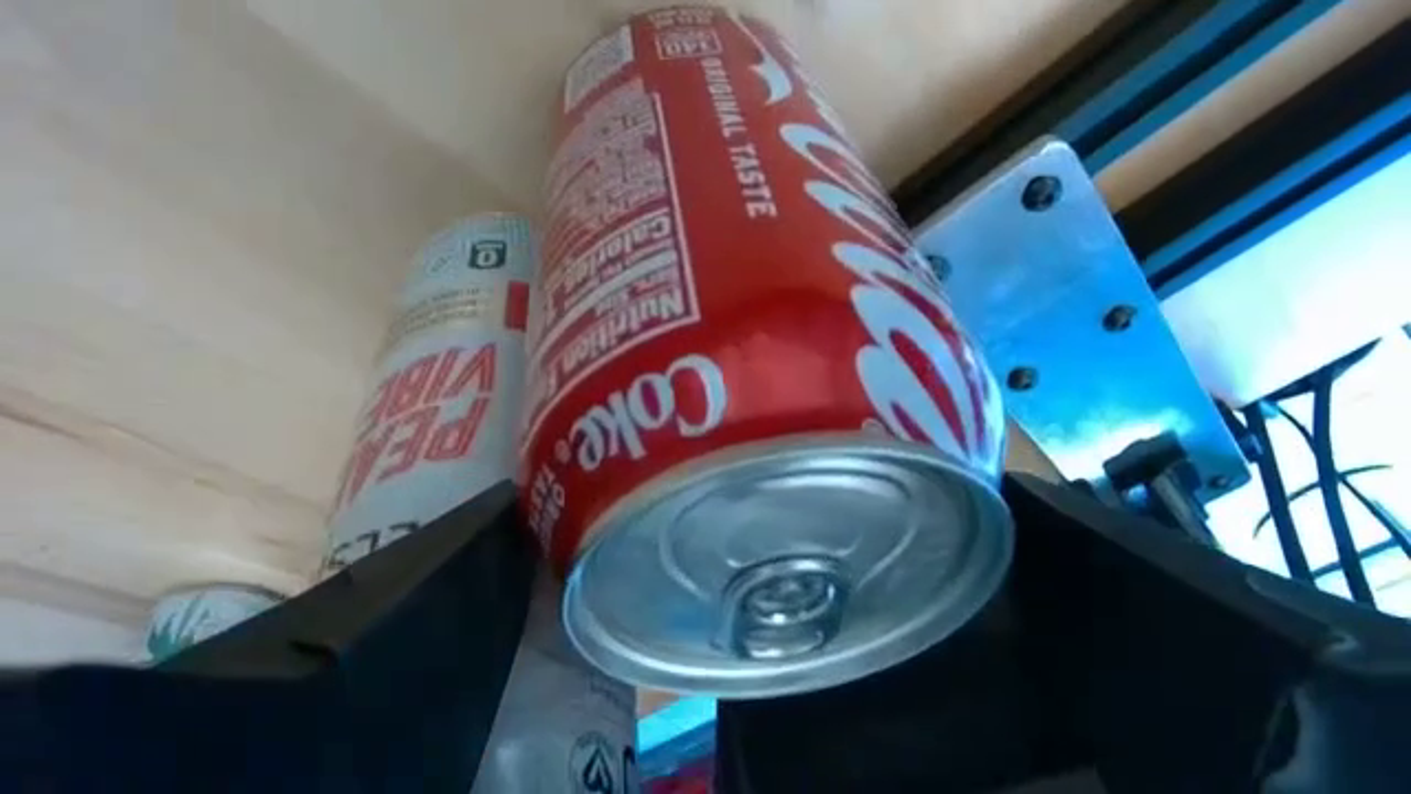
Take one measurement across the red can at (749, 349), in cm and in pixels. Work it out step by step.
True size ≈ 5.6 cm
Opposite edges: (530, 366), (961, 333)
Size in the image = √((961 − 530)² + (366 − 333)²) = 432 px
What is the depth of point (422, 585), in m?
0.071
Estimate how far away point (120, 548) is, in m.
0.269
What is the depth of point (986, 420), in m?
0.086
